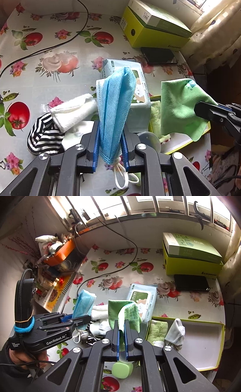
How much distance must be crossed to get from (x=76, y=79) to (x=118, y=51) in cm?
16.8

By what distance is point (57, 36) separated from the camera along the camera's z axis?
311 mm

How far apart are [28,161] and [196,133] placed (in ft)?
1.034

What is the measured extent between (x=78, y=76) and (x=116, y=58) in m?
0.132

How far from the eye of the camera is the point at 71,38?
0.325m

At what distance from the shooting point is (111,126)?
9.1cm

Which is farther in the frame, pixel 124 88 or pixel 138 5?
pixel 138 5

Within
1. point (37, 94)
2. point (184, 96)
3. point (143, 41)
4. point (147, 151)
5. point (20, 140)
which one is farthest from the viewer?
point (143, 41)

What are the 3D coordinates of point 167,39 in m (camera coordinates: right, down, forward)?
(0.188, -0.219, 0.391)

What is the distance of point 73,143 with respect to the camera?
198mm

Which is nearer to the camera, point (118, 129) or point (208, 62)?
point (118, 129)

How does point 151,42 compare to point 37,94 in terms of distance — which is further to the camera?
point 151,42

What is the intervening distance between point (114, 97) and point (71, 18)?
1.457ft

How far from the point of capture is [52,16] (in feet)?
1.088

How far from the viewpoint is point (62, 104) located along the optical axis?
203mm

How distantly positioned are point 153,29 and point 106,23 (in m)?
0.199

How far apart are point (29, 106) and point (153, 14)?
1.351 ft

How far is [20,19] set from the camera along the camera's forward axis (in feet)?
0.783

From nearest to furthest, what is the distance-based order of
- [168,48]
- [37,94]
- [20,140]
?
[20,140] < [37,94] < [168,48]

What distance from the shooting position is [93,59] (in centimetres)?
31.9

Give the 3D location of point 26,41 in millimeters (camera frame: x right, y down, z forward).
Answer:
(-299, -184, 263)

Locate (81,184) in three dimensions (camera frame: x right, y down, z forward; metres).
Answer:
(-0.078, 0.191, 0.201)

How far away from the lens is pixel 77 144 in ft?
0.263
